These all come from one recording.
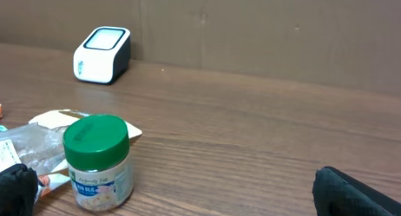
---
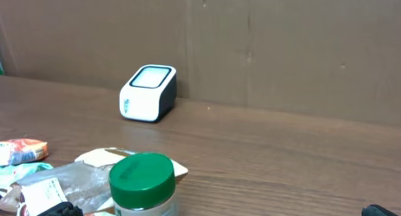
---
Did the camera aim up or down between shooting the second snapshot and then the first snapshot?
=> down
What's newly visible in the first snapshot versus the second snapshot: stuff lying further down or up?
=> down
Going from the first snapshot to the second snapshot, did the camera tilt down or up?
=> up
